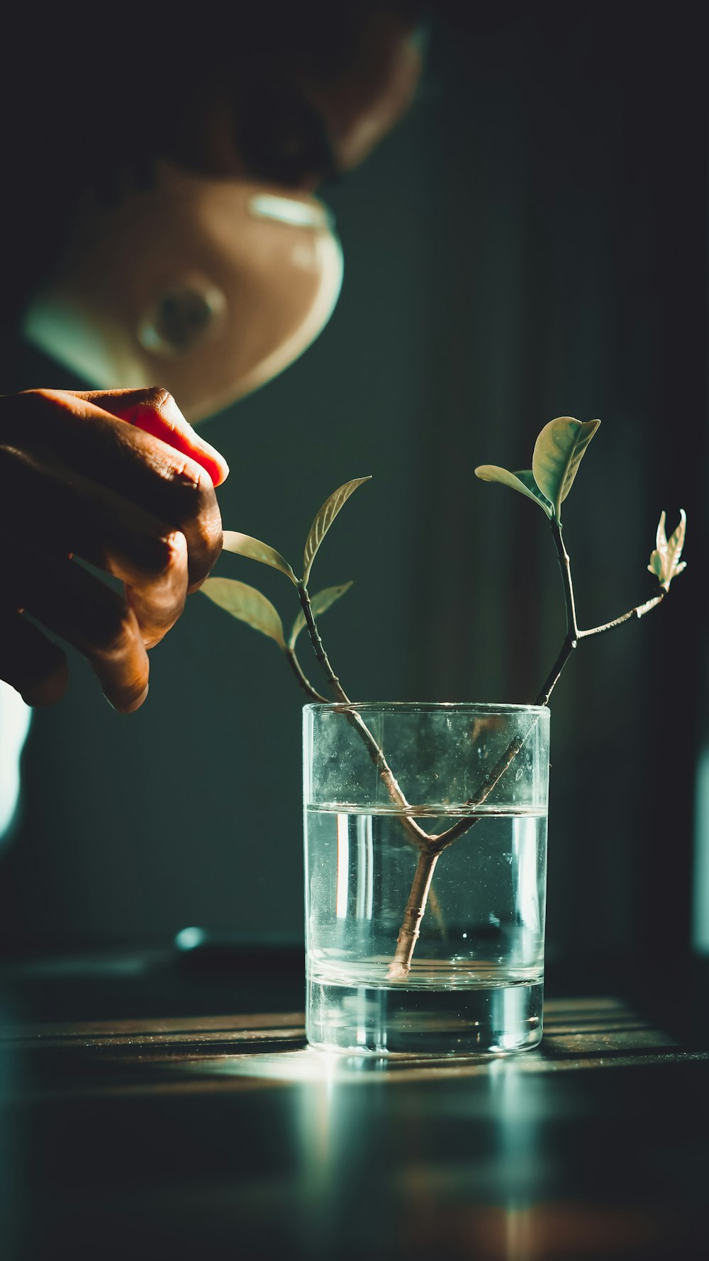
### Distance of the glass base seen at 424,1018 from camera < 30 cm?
No

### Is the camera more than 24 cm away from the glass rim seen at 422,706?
Yes

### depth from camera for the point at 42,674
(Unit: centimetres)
54.4 cm

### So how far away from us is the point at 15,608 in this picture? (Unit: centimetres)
53.4 cm

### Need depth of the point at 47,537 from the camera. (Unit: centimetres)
52.8 cm

